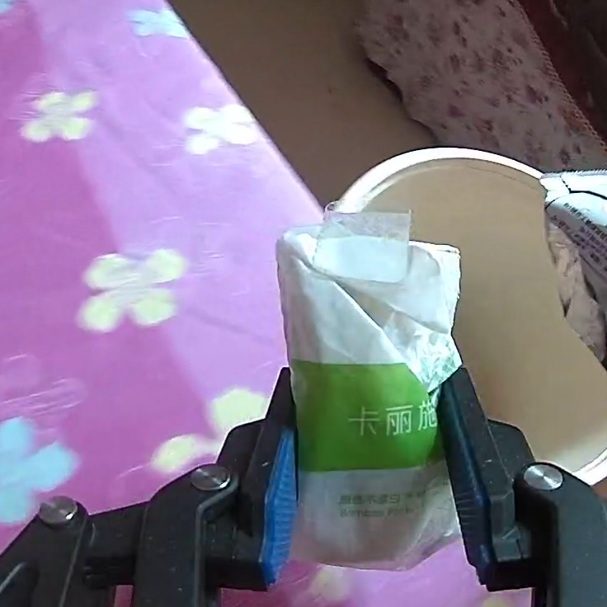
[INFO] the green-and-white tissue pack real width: 0.029 m
